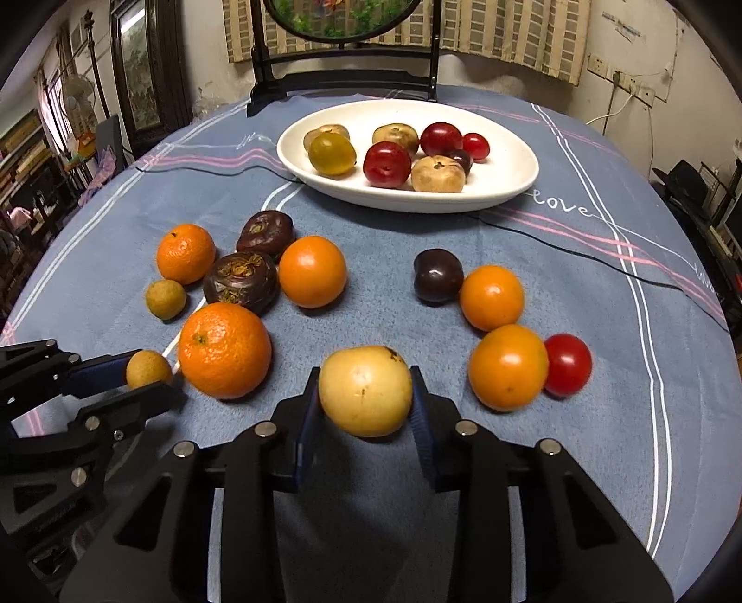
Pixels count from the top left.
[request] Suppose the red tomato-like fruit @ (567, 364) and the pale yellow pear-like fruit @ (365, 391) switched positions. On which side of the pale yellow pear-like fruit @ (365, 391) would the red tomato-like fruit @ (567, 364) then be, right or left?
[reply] left
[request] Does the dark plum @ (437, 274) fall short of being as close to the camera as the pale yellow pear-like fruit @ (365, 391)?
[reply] yes
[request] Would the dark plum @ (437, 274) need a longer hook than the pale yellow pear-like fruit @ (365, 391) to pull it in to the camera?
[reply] yes
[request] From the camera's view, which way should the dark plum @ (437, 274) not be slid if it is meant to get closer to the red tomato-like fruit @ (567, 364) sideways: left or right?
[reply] left
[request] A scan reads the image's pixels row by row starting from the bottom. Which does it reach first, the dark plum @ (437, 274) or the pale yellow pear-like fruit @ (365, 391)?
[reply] the pale yellow pear-like fruit
